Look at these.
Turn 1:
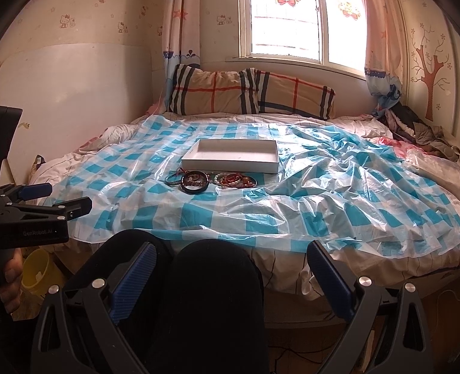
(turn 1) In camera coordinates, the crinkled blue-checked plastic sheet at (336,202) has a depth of 13 inches.
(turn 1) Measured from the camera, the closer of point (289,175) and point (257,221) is point (257,221).
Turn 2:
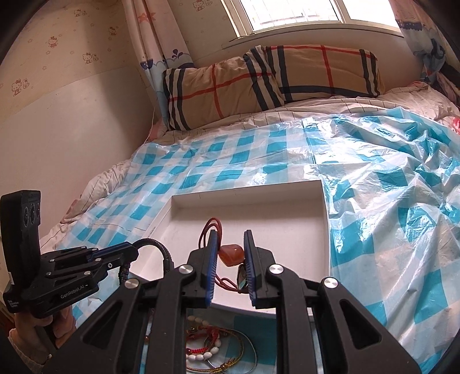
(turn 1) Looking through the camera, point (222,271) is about 9 inches away.
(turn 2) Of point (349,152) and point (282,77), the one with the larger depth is point (282,77).
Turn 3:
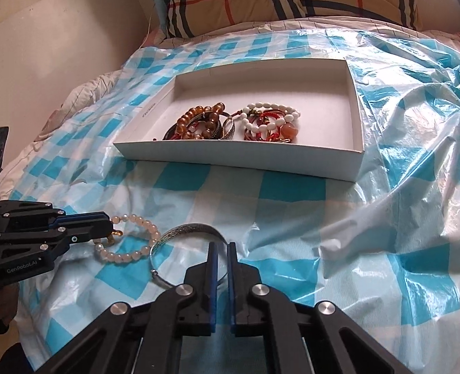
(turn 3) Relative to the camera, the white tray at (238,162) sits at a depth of 8 inches.
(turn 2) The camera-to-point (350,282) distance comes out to 5 inches.
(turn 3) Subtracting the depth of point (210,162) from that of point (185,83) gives 5 inches.
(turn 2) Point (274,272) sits 3 inches from the camera.
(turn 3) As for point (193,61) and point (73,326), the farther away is point (193,61).
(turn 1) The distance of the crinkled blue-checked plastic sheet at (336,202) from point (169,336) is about 15 inches.
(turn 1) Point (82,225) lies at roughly 12 inches from the camera.
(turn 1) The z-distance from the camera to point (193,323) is 6 inches.
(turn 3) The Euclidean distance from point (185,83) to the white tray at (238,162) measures 9 inches.
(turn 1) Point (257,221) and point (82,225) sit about 15 inches from each other.
